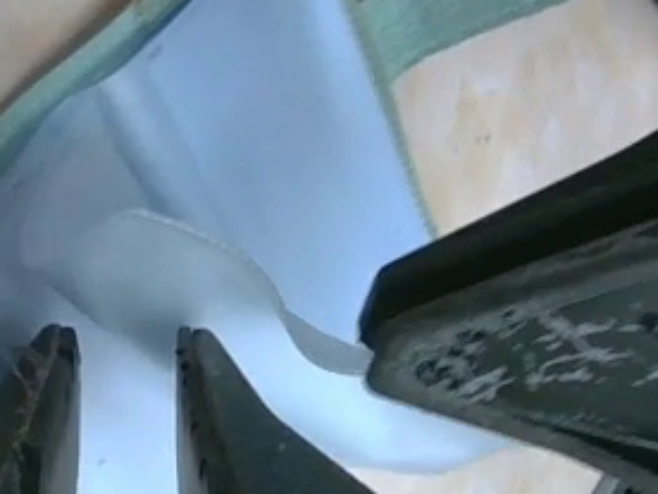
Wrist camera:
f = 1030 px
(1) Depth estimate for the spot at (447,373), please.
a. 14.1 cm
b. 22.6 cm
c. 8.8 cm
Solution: a.
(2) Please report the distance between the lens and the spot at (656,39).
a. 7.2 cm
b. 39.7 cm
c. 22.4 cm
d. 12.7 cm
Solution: b.
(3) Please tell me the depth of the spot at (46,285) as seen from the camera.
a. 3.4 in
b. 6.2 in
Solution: b.
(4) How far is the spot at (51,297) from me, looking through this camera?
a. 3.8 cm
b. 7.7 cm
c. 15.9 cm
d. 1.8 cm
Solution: c.
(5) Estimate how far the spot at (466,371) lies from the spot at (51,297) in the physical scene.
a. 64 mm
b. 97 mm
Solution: a.
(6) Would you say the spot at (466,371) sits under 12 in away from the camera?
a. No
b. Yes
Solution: b.
